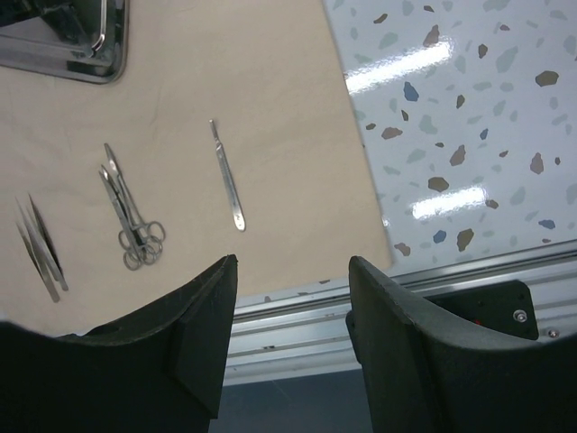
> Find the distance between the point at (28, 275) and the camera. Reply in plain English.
The distance between the lens and the point at (28, 275) is 20.9 inches.
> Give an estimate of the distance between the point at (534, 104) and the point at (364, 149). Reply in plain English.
As the crow flies, the point at (534, 104) to the point at (364, 149) is 6.5 inches.
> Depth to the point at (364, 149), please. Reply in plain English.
The point at (364, 149) is at a depth of 15.0 inches.
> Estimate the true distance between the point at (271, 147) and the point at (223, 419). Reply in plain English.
From the point at (271, 147) to the point at (223, 419) it is 15.4 inches.
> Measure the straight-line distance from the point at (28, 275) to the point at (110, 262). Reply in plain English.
As the crow flies, the point at (28, 275) to the point at (110, 262) is 6.1 inches.
